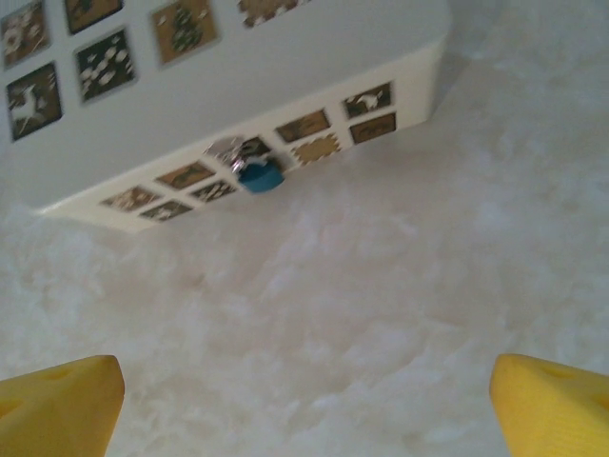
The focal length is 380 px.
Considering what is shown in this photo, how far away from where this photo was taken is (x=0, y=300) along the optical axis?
0.305m

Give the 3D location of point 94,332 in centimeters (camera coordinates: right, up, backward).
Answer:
(-15.7, -7.5, -27.7)

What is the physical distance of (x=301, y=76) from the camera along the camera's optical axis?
17.4 cm

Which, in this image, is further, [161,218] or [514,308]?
[161,218]

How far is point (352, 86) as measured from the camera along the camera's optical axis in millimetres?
175

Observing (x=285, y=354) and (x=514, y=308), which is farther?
(x=285, y=354)

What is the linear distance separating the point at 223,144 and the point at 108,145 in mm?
63

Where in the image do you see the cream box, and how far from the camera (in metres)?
(285,67), 0.177 metres

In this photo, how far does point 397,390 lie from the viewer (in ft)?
0.718

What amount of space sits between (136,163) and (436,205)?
173 mm

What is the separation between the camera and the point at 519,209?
21.9 cm

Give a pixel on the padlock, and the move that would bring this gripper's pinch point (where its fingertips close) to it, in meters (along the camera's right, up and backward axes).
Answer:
[259, 176], offset (-0.028, 0.069, -0.136)

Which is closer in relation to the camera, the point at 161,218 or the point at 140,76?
the point at 140,76

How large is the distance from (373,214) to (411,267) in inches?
1.59

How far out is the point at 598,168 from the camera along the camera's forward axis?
0.695 feet

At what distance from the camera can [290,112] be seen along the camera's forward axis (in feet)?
0.600

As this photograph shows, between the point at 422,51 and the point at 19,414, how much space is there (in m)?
0.181

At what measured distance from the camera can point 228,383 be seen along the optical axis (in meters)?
0.245

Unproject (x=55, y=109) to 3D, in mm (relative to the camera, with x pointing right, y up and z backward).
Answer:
(-141, 70, -210)
